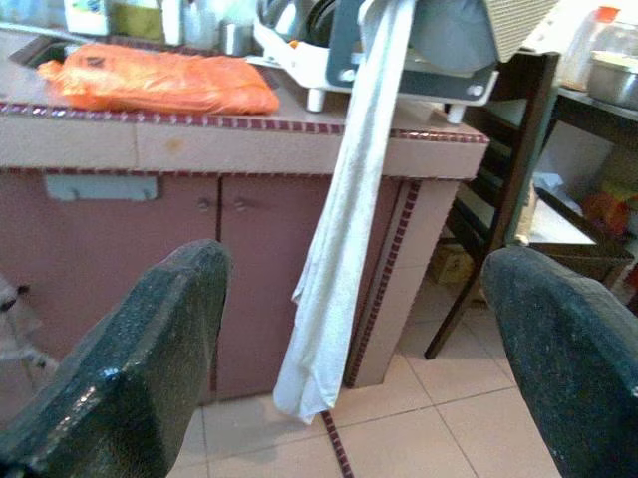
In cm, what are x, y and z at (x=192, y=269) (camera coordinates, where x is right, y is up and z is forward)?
(-2.5, -0.7, 7.7)

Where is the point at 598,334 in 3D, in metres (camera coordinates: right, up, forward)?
(0.044, -0.016, 0.063)

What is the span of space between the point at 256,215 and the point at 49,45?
53.3 centimetres

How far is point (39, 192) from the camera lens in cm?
56.2

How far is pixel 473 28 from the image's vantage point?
55.1cm

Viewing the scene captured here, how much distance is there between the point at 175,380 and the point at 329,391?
79.6 cm

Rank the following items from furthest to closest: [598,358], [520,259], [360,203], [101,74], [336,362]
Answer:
[336,362]
[360,203]
[101,74]
[520,259]
[598,358]

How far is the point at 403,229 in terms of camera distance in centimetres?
79.6

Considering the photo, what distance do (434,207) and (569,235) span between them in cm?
53.6

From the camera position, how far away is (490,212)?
0.981 m

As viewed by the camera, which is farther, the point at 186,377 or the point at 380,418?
the point at 380,418

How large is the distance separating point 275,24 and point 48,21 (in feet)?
1.564

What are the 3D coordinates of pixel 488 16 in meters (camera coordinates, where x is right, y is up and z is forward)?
(0.230, 0.298, 0.545)

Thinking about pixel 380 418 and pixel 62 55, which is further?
pixel 380 418

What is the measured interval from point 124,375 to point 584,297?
2.96 inches

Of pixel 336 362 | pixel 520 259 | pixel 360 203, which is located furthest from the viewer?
pixel 336 362

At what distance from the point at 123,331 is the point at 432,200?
0.752 meters

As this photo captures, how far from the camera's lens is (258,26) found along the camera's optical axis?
872mm

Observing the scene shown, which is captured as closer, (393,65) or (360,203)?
(393,65)

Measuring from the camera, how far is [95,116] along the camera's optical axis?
0.487m

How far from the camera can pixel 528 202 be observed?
99.0 centimetres

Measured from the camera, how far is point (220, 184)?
65.0 cm

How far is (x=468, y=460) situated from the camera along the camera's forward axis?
3.145ft
